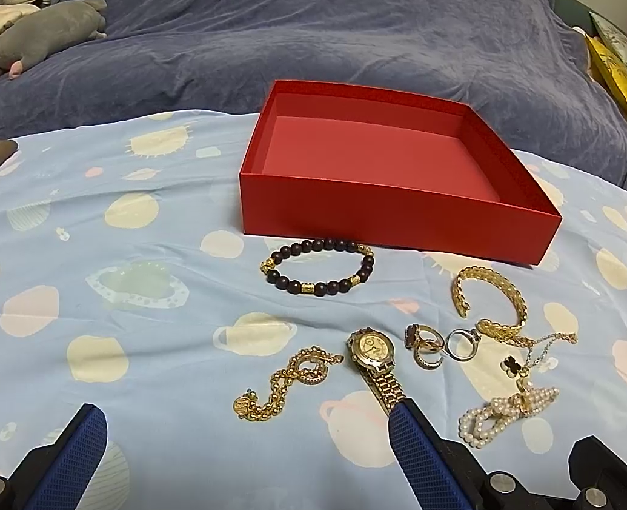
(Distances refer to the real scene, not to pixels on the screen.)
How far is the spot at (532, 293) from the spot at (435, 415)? About 5.6 in.
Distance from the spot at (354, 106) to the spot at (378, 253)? About 9.5 in.
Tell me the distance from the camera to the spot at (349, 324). About 8.1 in.
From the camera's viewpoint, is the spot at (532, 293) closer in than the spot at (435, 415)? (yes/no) No.
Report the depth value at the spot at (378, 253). About 10.3 in.
